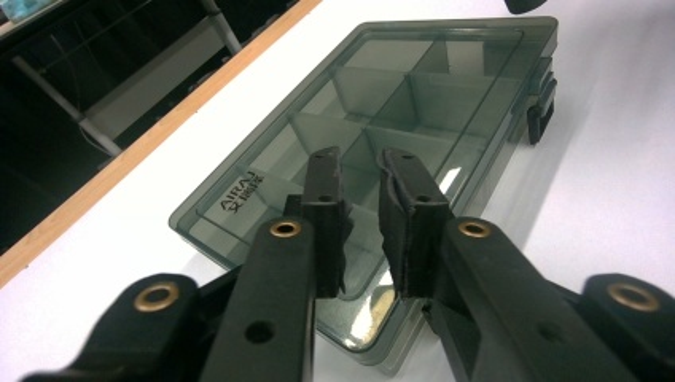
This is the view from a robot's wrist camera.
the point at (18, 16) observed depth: 891 mm.
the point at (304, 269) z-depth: 66 mm.
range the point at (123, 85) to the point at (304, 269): 1749 mm.
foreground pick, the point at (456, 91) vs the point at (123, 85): The point at (456, 91).
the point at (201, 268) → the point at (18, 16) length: 1116 mm.
